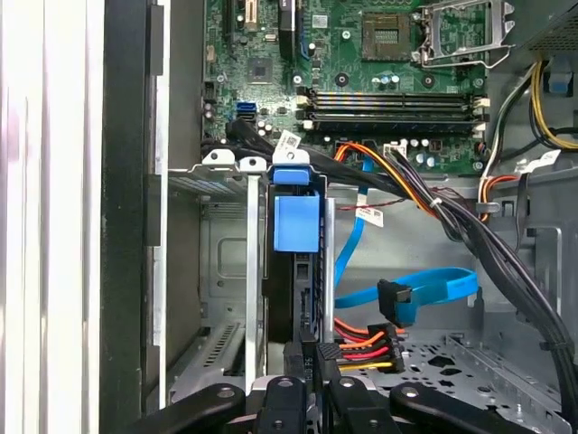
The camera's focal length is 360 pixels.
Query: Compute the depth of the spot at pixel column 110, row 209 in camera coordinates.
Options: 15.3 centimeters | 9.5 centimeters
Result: 15.3 centimeters
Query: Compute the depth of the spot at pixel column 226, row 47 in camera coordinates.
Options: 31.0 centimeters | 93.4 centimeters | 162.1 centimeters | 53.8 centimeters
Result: 31.0 centimeters
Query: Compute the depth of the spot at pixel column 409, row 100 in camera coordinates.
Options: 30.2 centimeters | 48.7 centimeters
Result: 30.2 centimeters
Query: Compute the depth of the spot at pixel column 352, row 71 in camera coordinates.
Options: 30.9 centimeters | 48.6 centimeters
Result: 30.9 centimeters
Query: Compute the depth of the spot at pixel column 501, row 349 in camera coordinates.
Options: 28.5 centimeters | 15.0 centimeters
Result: 28.5 centimeters
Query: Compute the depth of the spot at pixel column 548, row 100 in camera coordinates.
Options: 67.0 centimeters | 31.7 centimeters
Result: 31.7 centimeters
